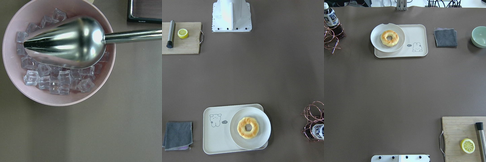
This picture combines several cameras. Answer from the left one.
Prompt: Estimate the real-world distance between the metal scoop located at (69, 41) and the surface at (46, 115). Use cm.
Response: 19.4 cm

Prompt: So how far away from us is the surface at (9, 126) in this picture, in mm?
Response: 375 mm

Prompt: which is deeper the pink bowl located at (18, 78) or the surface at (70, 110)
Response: The surface at (70, 110)

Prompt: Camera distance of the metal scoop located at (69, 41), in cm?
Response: 26.4 cm

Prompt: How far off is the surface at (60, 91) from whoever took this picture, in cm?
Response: 32.3 cm

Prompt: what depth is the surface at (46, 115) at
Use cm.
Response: 37.3 cm

